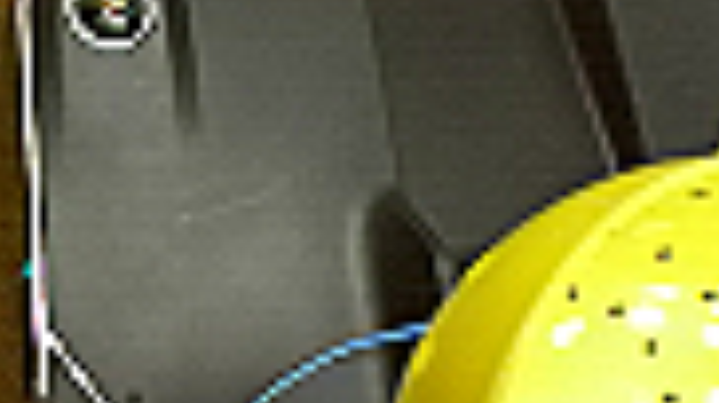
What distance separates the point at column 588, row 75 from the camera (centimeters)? Looks like 57.9 centimeters.
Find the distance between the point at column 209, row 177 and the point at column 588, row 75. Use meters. 0.317 meters
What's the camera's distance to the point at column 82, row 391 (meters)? It's about 0.378 meters away.
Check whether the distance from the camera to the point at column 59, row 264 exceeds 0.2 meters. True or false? true
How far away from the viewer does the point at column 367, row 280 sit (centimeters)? Roughly 44.0 centimeters from the viewpoint.
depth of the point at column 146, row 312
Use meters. Depth: 0.396 meters.
